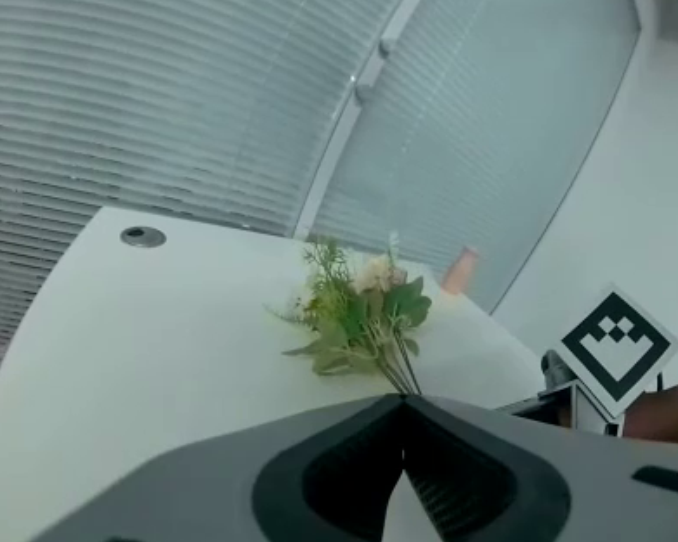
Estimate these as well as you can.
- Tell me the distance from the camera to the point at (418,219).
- The camera sees the point at (418,219) at a depth of 69.5 cm.
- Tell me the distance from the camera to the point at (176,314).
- The camera sees the point at (176,314) at a depth of 27.0 cm.
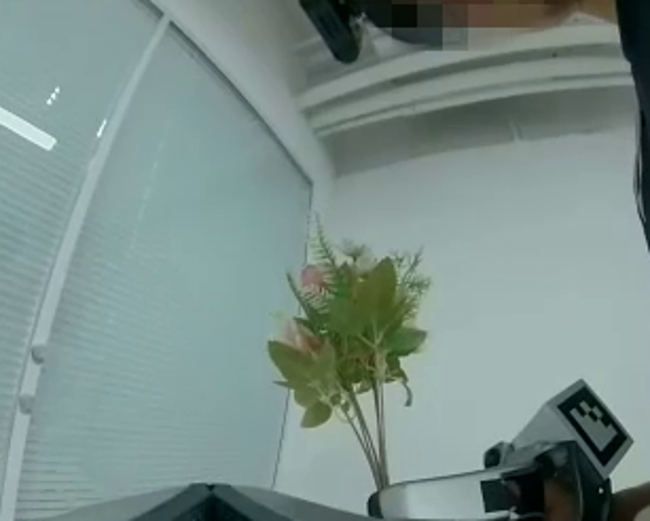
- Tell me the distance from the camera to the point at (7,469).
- The camera sees the point at (7,469) at a depth of 32.2 cm.
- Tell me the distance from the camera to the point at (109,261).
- The camera sees the point at (109,261) at a depth of 66.3 cm.
